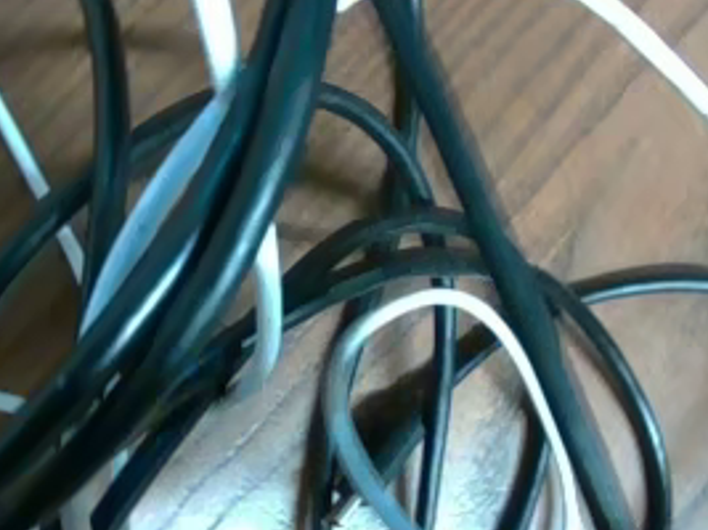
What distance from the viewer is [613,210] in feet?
0.69

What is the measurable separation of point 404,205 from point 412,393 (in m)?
0.04

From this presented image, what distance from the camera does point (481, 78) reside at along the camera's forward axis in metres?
0.20

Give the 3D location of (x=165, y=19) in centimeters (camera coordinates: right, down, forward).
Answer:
(-3.9, -5.0, 17.9)

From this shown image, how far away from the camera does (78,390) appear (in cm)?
7.6

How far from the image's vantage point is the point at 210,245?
7.5 cm

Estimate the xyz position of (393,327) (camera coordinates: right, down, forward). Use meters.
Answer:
(0.008, 0.014, 0.189)

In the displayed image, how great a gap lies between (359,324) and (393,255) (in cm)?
1.7

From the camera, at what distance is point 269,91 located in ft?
0.24

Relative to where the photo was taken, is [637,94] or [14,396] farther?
[637,94]

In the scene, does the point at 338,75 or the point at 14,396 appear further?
the point at 338,75

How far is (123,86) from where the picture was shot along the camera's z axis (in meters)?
0.17

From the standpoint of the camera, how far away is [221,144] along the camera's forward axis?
0.07m

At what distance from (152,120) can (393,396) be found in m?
0.08

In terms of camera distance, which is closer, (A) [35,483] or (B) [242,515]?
(A) [35,483]

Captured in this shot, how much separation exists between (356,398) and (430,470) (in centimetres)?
2.3

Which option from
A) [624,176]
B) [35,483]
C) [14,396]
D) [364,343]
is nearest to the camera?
[35,483]

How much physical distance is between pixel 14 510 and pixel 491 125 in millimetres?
149

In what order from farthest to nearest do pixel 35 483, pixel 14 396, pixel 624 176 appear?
pixel 624 176 > pixel 14 396 > pixel 35 483

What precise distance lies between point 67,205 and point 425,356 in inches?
3.22

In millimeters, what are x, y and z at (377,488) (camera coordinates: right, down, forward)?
(5, 47, 178)

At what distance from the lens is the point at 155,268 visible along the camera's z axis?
0.246ft

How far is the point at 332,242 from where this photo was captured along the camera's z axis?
0.17 metres
